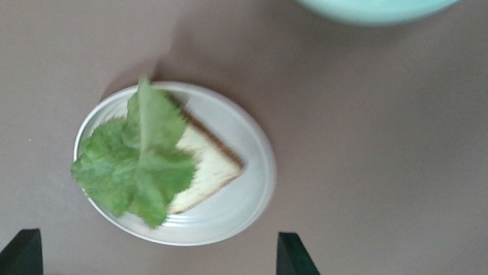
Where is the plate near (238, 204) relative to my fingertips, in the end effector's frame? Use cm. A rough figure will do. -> right by 7 / down by 9 / forward by 25
